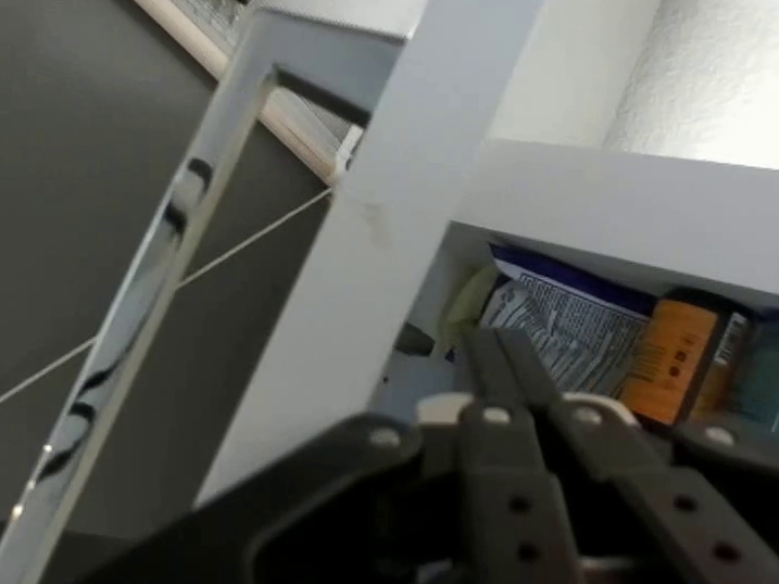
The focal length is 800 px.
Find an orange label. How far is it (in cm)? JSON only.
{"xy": [675, 340], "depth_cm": 37.6}
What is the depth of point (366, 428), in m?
0.121
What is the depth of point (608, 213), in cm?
41.6
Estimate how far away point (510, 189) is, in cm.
46.6
